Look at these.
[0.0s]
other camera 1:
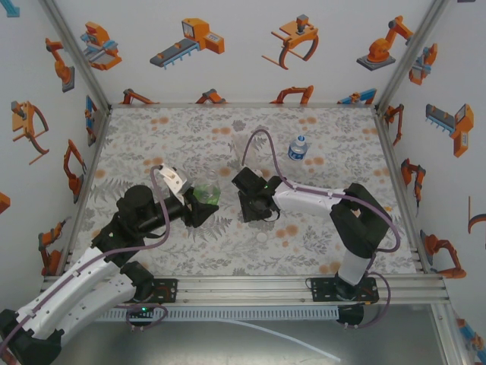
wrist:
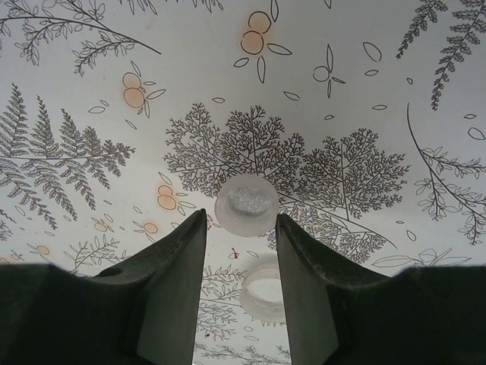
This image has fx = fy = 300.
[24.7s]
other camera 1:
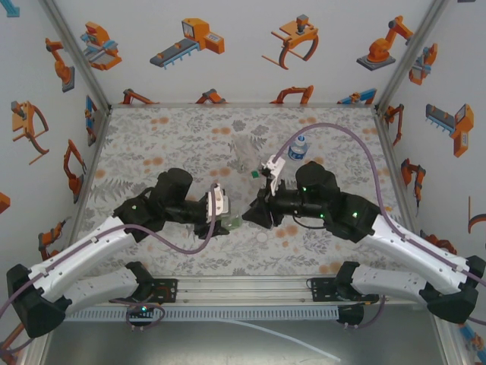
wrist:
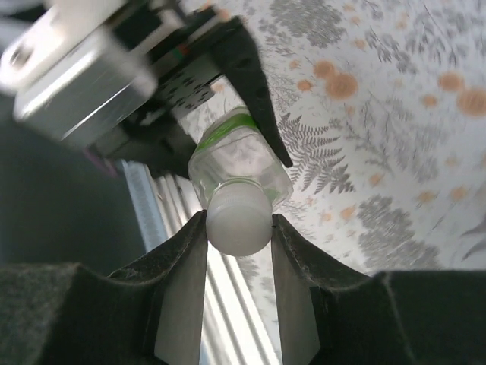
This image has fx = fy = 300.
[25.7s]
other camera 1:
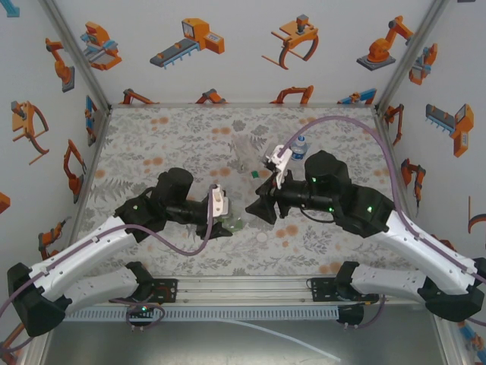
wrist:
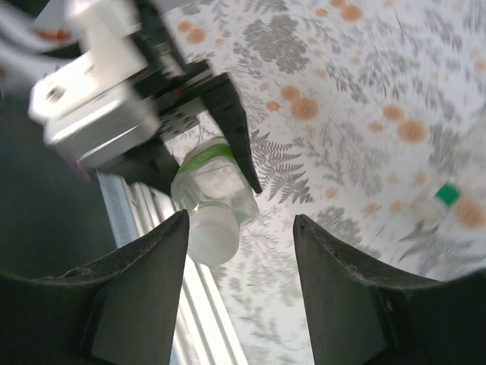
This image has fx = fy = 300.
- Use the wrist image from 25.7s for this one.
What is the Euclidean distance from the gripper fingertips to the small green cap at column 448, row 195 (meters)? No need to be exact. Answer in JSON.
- {"value_m": 0.36}
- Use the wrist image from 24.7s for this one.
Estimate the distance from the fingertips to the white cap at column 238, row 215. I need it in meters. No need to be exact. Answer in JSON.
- {"value_m": 0.02}
